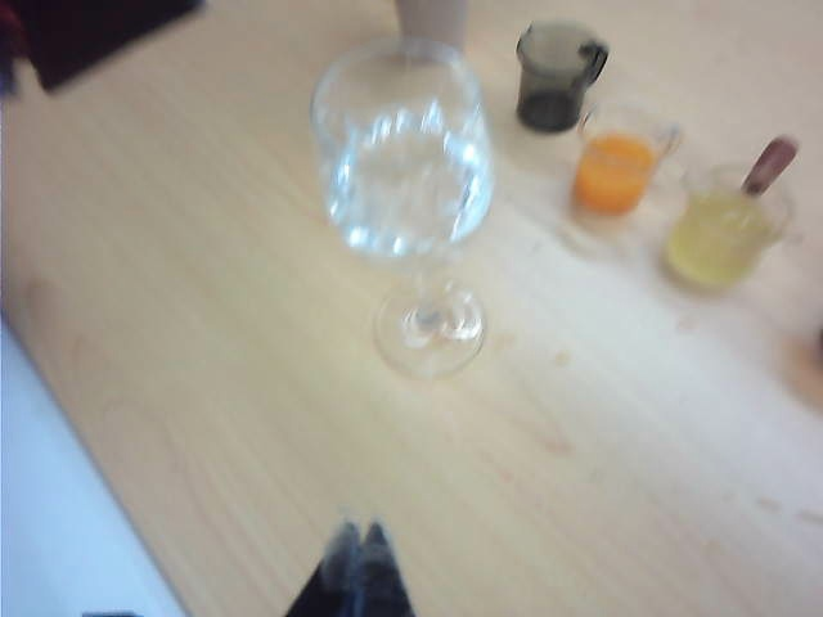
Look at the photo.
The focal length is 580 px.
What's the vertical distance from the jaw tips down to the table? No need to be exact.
About 254 millimetres.

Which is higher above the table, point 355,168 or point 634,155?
Point 355,168.

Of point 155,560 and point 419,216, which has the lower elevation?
Point 155,560.

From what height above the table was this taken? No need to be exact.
About 355 millimetres.

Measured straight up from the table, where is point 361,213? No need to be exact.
About 165 millimetres.

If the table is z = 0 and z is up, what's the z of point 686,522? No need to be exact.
About 0 millimetres.

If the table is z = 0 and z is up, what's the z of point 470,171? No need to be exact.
About 161 millimetres.

